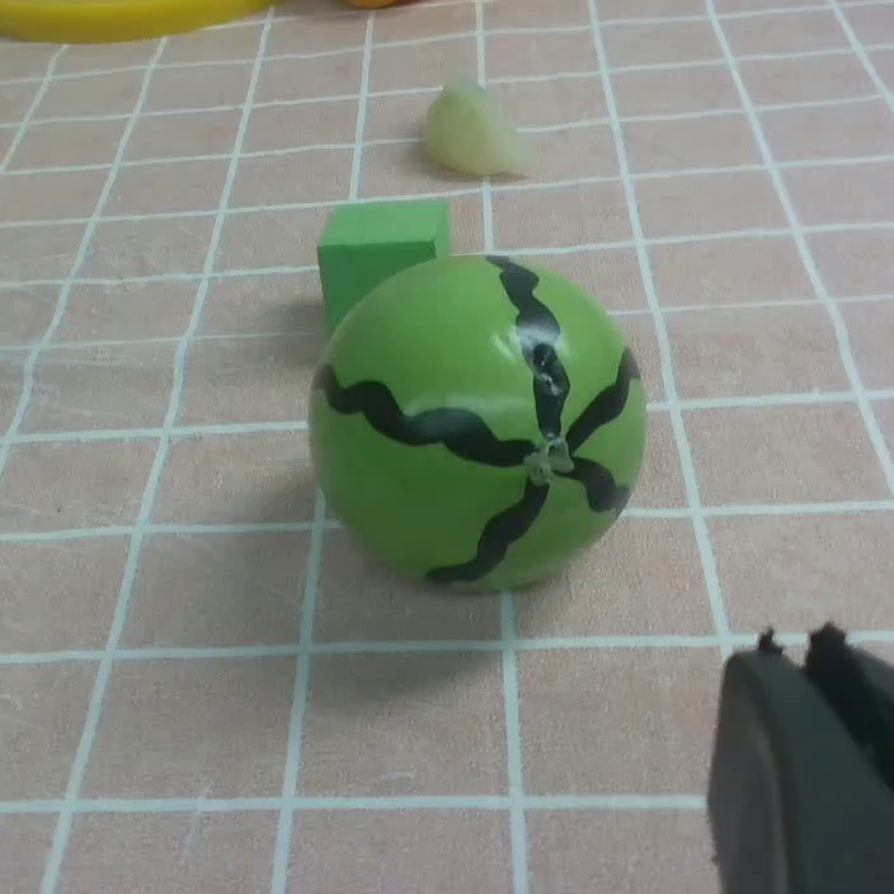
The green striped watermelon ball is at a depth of 0.232m.
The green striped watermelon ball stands 0.078m high.
